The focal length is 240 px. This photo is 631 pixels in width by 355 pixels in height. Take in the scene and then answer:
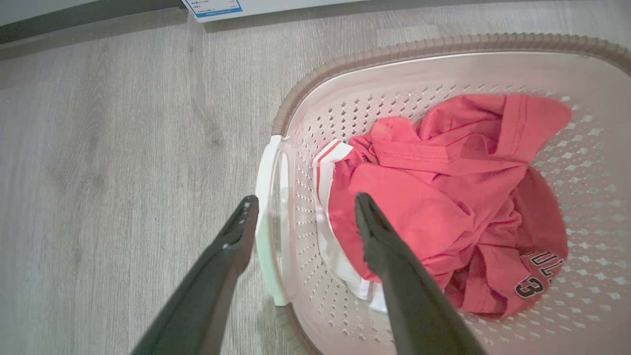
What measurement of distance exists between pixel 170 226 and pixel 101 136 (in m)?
0.197

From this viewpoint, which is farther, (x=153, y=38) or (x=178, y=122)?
(x=153, y=38)

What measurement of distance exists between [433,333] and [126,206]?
42.4 centimetres

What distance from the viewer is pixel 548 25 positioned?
336 millimetres

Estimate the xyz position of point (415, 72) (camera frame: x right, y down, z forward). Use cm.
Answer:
(8.1, -8.0, 19.4)

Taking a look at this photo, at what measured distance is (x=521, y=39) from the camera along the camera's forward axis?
6.33 inches

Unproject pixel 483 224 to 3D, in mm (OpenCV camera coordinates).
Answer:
(169, 54, 238)

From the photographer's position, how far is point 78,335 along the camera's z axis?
324 mm

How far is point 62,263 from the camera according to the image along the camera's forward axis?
34.6cm

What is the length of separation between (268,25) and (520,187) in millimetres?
402

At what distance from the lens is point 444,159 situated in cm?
24.3

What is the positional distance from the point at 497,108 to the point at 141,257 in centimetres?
46.6

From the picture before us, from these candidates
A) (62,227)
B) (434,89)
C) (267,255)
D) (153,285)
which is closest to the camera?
(267,255)

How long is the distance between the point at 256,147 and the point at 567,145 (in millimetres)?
346

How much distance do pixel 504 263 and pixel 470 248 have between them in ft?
0.102

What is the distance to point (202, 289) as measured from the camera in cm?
6.4

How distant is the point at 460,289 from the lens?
233mm

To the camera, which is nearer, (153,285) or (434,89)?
(434,89)

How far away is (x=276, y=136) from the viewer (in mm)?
175

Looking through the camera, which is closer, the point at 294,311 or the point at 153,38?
the point at 294,311

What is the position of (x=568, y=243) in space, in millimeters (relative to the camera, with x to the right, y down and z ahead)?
(254, 73, 228)

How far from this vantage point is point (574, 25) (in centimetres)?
33.2

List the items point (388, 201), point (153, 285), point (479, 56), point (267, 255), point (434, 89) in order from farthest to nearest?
1. point (153, 285)
2. point (388, 201)
3. point (434, 89)
4. point (479, 56)
5. point (267, 255)
